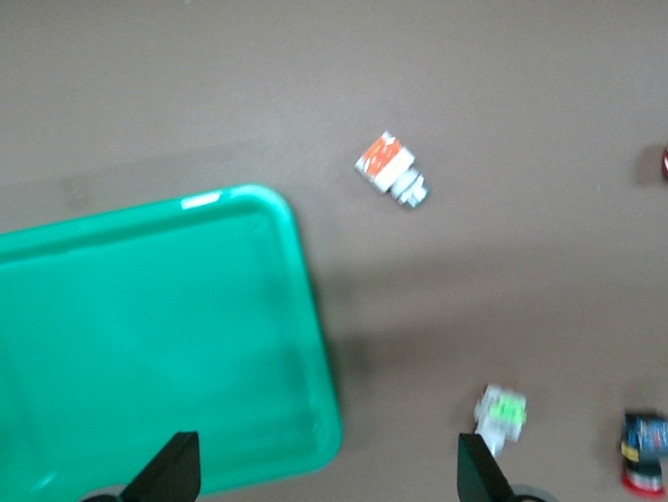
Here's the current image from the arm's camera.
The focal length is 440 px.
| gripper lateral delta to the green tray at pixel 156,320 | Left: 0.175m |
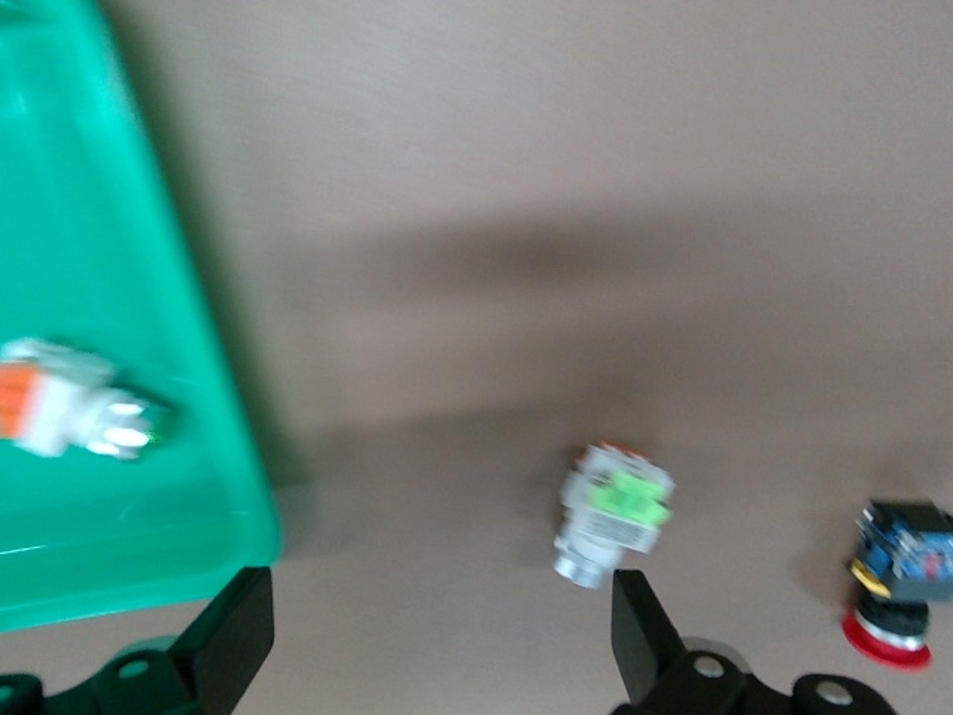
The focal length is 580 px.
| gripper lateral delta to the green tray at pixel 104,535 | Left: 0.178m |
